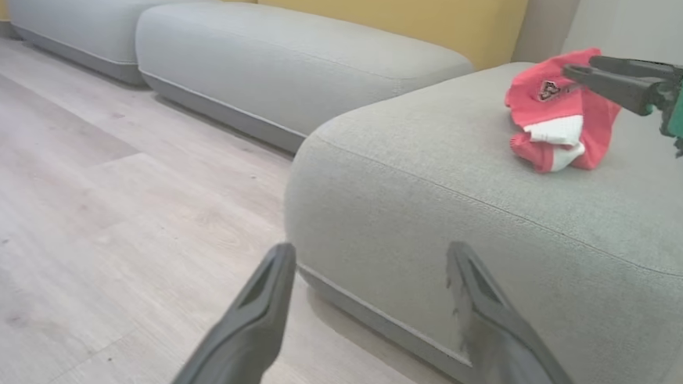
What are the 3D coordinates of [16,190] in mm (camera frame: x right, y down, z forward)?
(-807, -3, 1007)

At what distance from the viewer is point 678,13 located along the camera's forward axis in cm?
130.7

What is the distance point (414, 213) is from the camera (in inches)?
19.53

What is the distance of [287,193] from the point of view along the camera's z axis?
648mm

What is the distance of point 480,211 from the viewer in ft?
1.471

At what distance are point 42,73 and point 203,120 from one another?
93.8 cm

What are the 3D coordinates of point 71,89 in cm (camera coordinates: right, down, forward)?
(-111.8, -42.5, 169.2)

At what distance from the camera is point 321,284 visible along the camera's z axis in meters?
0.659

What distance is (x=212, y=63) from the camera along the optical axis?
1337mm

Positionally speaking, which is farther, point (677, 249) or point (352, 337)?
point (352, 337)

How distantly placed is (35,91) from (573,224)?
1.972 metres

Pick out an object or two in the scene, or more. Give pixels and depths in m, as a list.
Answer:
- large grey-green upholstered seat (472, 197): 0.459 m

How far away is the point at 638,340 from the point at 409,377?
35.5cm

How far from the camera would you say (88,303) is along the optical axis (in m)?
0.712

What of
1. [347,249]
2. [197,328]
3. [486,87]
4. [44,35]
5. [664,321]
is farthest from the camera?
[44,35]

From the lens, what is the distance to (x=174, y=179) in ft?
3.676

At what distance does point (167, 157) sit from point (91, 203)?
0.287m

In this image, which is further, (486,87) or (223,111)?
(223,111)
